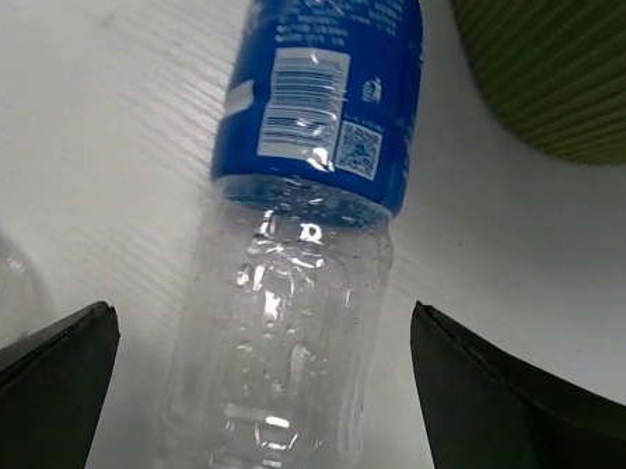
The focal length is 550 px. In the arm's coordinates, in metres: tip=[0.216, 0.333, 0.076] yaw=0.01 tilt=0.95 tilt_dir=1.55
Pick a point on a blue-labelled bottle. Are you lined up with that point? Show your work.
Blue-labelled bottle: pixel (259, 420)
Spot straight below the gripper: (262, 311)
Gap right in the picture ≈ 0.000 m
Gap up in the picture ≈ -0.042 m
Picture right, in the arm's axes = (cos(yaw), sin(yaw)) = (cos(0.01), sin(0.01)) = (1.000, 0.010)
Picture up, in the arm's axes = (-sin(yaw), cos(yaw)) = (-0.010, 1.000)
Move = gap right × picture right + gap up × picture up = 0.000 × (1.000, 0.010) + (-0.042) × (-0.010, 1.000) = (0.000, -0.042) m
Goal = tip + move = (0.216, 0.333) + (0.000, -0.042) = (0.216, 0.291) m
Length of the move = √(0.000² + (-0.042)²) = 0.042 m
Lined up (within 0.02 m)? 0.042 ≥ 0.02, so no
